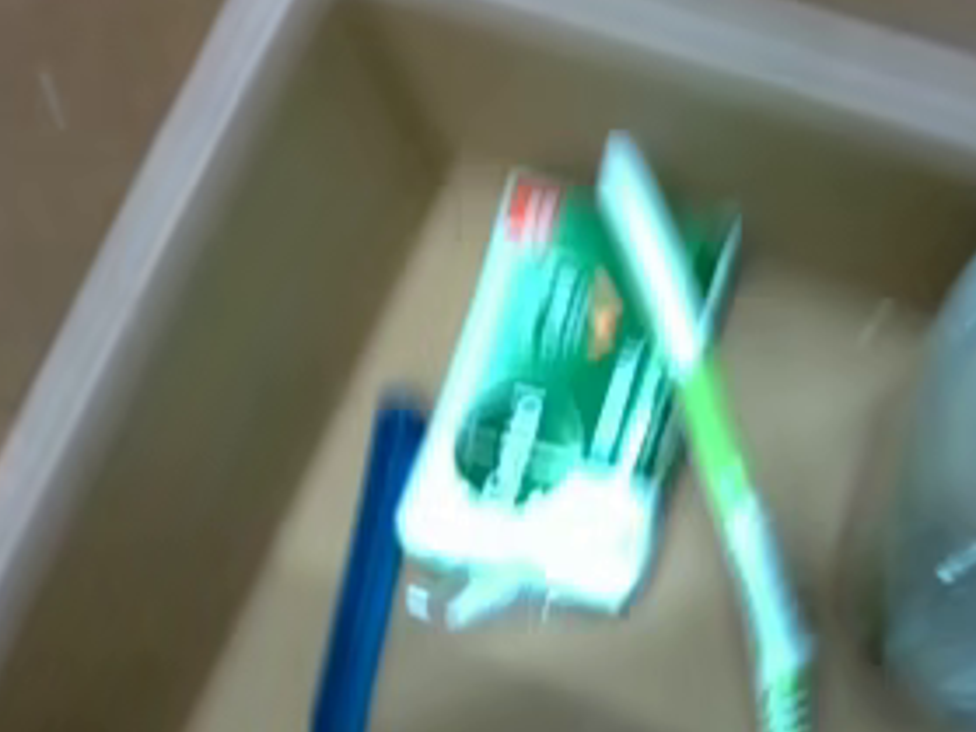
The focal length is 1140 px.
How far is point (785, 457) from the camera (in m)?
0.27
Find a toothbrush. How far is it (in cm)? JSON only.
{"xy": [631, 201], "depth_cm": 24.9}
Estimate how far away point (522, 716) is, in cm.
27.2
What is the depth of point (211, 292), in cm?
21.8
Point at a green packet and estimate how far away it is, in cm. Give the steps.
Position in the image: (554, 443)
Endpoints: (506, 588), (618, 252)
Span in pixels = sqrt((618 - 506)^2 + (588 - 252)^2) = 354 px
True span: about 8.0 cm
Distance from the camera = focal length * true span / span in pixels = 1140 * 8.0 / 354 = 25.8 cm
